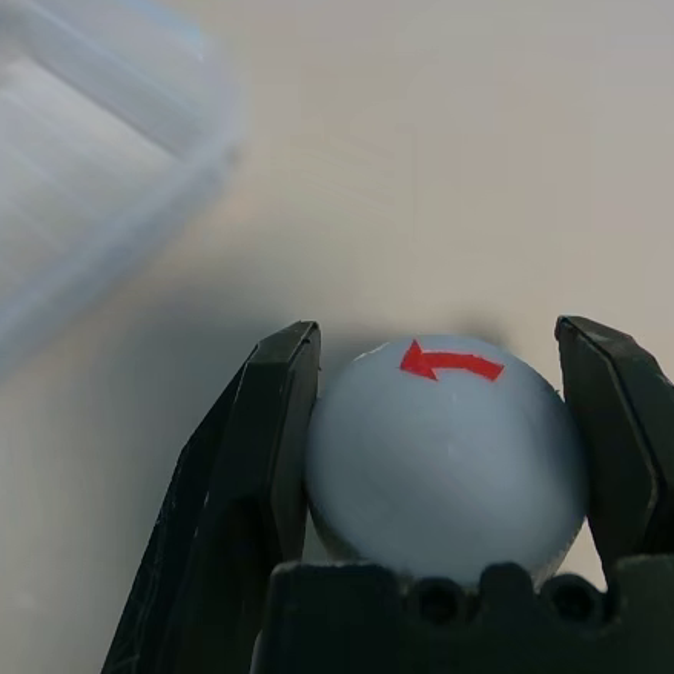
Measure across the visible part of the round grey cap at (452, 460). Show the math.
Real size: about 4.8 cm
Opposite edges: (307, 460), (581, 460)
Size in the image = 581 - 307 = 274 px
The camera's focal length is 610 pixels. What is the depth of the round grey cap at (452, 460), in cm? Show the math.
Distance = focal length * real size / size in the image = 610 * 4.8 / 274 = 10.7 cm
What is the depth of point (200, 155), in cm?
18.4
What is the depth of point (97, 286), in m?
0.158
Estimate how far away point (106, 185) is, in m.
0.178
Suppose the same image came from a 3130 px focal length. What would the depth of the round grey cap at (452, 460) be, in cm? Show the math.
Distance = focal length * real size / size in the image = 3130 * 4.8 / 274 = 54.8 cm
